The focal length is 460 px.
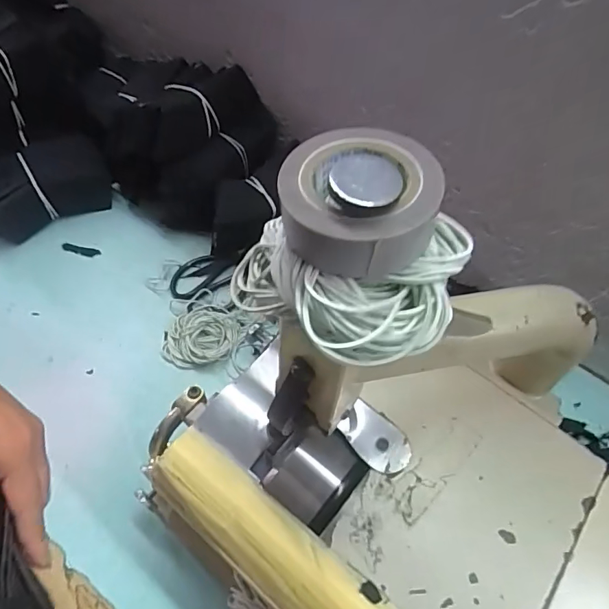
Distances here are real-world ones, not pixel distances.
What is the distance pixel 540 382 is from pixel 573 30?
0.262m

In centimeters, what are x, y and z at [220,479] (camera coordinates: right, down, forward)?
(-5.8, 12.0, 31.6)

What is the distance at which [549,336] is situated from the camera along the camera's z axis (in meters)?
0.266

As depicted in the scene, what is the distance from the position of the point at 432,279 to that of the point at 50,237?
0.577 metres

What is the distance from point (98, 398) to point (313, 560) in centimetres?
30.6

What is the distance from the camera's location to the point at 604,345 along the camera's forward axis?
490 millimetres

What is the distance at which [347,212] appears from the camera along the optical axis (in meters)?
0.141

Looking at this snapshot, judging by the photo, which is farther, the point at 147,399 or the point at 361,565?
the point at 147,399

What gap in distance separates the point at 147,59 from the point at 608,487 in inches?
31.40

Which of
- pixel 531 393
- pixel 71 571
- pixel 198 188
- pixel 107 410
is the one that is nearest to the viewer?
pixel 531 393

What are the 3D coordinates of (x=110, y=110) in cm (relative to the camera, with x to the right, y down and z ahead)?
(-25.1, -25.0, 59.1)

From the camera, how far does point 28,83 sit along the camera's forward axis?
0.548 m

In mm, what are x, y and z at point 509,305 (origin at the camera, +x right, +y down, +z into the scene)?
(116, 0, 258)

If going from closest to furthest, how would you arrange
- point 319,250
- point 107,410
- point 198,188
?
point 319,250
point 107,410
point 198,188

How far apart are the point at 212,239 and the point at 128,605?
390mm

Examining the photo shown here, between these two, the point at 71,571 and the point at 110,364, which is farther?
the point at 110,364

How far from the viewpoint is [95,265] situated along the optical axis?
57.9 cm

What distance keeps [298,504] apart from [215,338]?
0.247m

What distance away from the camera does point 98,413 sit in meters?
0.480

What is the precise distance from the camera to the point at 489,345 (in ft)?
0.840

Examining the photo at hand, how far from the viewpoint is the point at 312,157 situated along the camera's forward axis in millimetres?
160

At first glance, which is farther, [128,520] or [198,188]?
[198,188]

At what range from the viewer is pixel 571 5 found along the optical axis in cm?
32.2
